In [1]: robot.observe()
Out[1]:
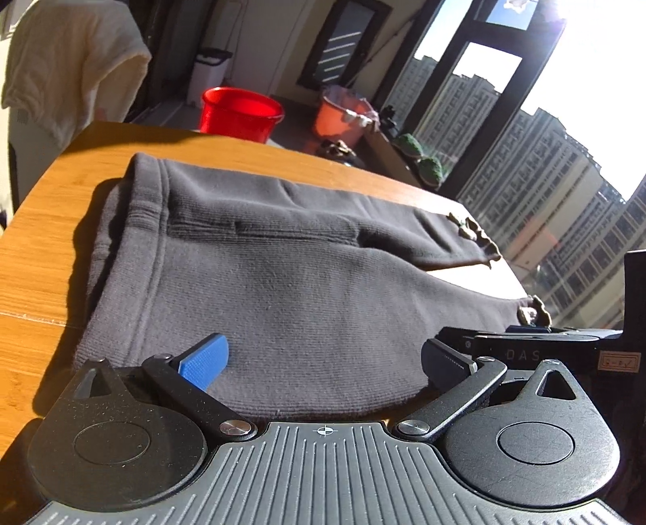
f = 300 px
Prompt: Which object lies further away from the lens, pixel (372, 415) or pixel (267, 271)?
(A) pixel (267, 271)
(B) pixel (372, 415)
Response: A

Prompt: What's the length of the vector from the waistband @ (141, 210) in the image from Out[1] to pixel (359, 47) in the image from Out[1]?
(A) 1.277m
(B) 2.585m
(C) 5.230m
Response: B

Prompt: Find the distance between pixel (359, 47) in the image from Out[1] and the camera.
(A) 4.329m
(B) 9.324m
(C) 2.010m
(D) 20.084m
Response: C

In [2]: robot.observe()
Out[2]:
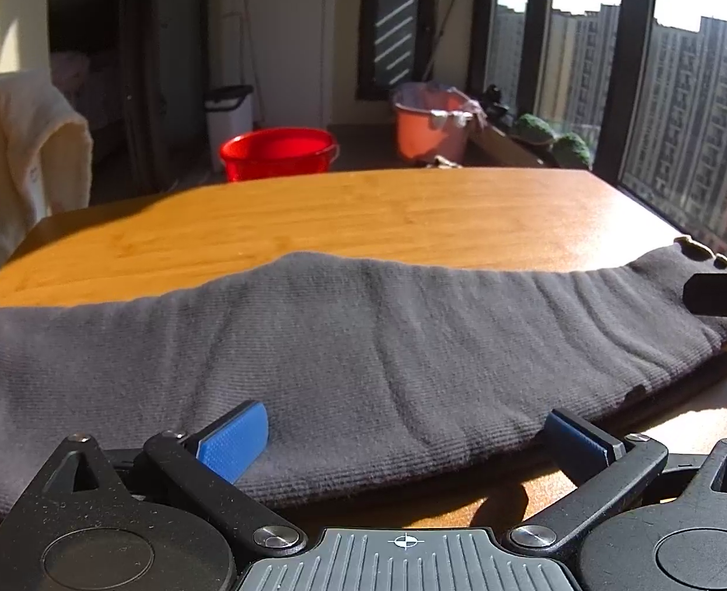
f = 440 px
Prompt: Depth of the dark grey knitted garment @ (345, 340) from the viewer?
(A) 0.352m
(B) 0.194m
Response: B

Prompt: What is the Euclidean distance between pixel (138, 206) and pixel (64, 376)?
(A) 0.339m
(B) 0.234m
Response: B

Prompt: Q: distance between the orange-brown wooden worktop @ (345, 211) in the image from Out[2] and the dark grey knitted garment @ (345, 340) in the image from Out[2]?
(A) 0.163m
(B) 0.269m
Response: A

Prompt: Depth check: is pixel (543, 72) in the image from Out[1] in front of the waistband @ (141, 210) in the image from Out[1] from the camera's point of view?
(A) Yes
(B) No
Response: B

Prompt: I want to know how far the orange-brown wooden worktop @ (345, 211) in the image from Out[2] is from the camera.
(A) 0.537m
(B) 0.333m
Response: B

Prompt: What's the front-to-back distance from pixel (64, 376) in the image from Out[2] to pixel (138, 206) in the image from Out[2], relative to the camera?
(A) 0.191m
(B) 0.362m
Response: A

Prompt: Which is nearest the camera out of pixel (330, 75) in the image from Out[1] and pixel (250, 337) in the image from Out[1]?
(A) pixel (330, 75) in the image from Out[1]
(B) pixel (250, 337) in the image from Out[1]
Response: B

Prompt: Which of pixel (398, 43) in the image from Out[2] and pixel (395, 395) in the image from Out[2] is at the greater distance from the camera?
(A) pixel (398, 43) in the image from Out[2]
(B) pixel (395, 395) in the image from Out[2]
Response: A

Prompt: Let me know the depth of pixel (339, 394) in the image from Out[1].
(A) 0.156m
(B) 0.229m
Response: A

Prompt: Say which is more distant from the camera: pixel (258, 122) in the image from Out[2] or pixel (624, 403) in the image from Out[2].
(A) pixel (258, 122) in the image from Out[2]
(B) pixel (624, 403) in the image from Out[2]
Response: A

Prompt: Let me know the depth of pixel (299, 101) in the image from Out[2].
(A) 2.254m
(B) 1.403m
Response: A

